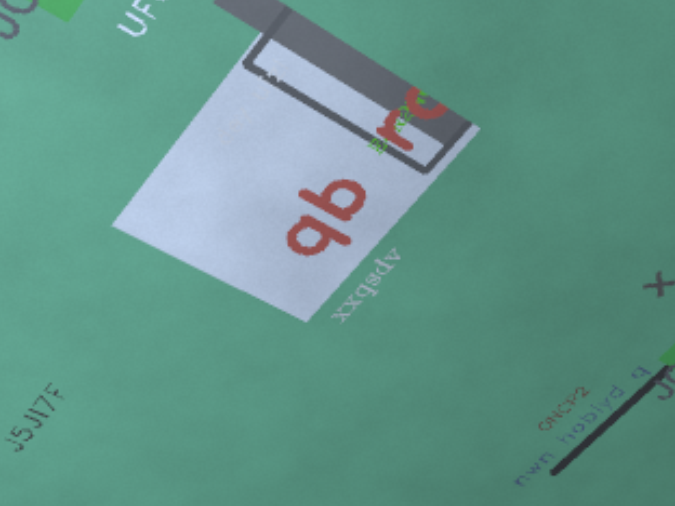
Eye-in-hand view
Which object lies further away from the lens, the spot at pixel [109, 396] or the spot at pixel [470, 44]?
the spot at pixel [109, 396]

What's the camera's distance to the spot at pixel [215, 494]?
14.6 in

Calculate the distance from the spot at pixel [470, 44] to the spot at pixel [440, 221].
2.1 in

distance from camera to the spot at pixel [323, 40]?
11.0 in

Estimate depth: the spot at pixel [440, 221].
12.6 in

